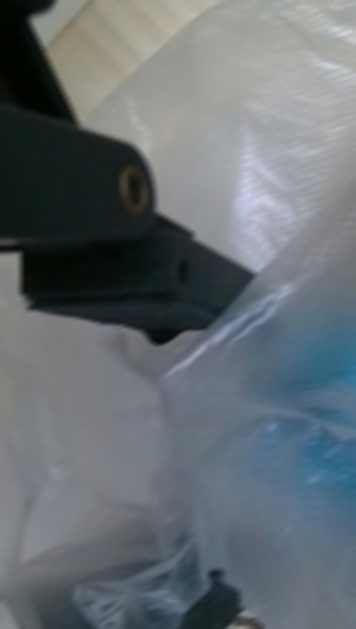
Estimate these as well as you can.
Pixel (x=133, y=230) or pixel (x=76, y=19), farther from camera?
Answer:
Pixel (x=76, y=19)
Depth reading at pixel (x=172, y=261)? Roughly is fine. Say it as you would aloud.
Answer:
Eight centimetres
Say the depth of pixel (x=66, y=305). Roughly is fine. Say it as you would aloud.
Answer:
Nine centimetres
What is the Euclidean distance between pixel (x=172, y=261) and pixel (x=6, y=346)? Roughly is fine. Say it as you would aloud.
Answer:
Fourteen centimetres
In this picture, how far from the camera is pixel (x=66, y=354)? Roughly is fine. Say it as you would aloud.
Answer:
Twenty-one centimetres
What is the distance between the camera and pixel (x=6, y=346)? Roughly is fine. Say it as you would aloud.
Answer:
Twenty centimetres
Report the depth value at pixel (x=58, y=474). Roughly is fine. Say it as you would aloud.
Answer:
Twenty centimetres
